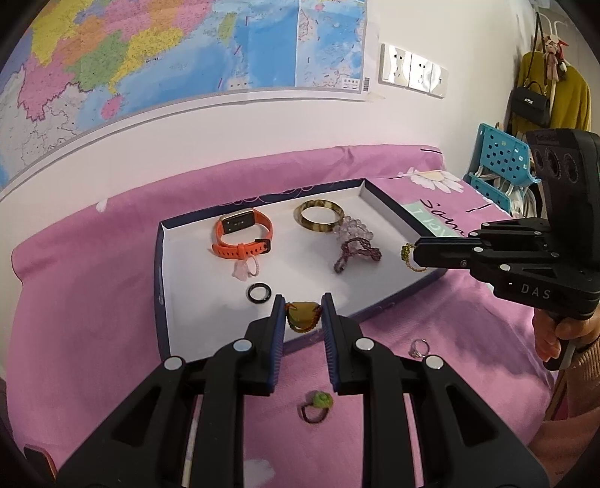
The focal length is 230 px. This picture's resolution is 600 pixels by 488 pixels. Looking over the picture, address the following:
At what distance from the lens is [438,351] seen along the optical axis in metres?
0.169

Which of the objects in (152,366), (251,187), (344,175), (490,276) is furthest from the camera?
(344,175)

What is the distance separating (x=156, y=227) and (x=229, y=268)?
0.495 feet

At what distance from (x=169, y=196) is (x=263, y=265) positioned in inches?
7.55

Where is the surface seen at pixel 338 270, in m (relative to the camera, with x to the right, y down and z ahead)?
(0.038, 0.029, 0.234)

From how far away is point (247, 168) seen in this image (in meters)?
0.342

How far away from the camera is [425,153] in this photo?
0.509m

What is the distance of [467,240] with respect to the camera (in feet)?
0.438

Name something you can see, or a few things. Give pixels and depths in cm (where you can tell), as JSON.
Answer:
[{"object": "shallow dark-blue box", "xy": [159, 285], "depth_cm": 18.1}, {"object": "orange watch", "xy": [242, 237]}, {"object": "green-topped ring", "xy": [317, 405]}, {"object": "black ring", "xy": [259, 292]}, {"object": "silver ring", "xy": [419, 348]}, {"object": "pink charm", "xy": [243, 269], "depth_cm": 22.8}]

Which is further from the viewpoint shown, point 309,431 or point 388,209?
point 388,209

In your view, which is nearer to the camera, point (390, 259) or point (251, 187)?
point (390, 259)

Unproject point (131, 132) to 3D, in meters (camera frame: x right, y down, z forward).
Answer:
(-0.240, -0.154, 0.231)

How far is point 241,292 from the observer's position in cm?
21.1

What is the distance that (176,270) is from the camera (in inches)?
8.77

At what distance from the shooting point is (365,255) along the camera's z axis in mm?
249

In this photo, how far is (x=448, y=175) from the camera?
1.539ft

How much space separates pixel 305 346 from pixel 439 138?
661 millimetres

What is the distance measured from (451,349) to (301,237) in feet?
0.684
